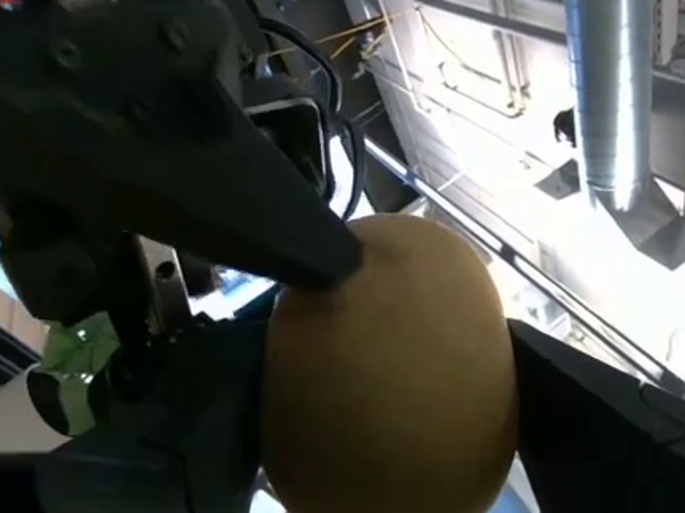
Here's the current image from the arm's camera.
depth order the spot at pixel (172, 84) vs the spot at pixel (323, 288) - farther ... the spot at pixel (172, 84)
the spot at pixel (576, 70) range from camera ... 2.09 m
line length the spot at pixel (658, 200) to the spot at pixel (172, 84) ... 2.88 m
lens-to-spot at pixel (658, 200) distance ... 2.51 m
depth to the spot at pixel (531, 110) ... 3.04 m
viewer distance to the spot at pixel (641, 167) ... 2.32 m
